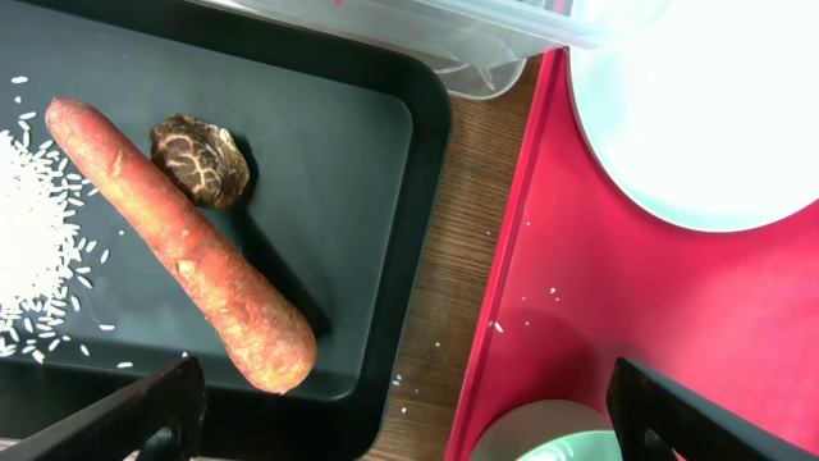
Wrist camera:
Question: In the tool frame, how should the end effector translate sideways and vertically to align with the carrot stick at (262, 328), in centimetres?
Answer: Left: 6.3 centimetres; down: 4.4 centimetres

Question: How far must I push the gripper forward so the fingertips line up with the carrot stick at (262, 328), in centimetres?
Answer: Approximately 7.1 centimetres

